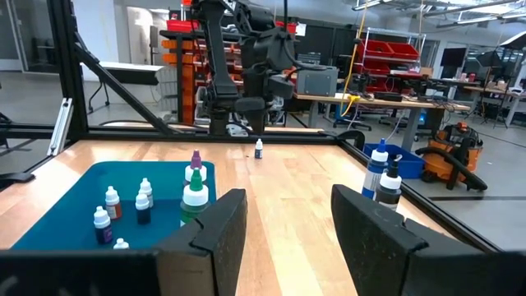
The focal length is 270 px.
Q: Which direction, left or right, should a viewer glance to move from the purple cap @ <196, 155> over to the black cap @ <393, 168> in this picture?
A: right
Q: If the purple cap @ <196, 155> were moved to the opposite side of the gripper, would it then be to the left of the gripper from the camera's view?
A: no
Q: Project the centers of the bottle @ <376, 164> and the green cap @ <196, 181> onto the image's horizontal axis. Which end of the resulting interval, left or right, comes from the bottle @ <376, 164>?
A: right
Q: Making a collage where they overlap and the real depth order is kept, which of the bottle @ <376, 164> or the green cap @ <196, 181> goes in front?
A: the green cap
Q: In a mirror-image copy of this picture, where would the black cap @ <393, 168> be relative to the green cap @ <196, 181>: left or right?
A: left
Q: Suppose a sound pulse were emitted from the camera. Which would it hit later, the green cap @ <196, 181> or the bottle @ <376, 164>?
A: the bottle
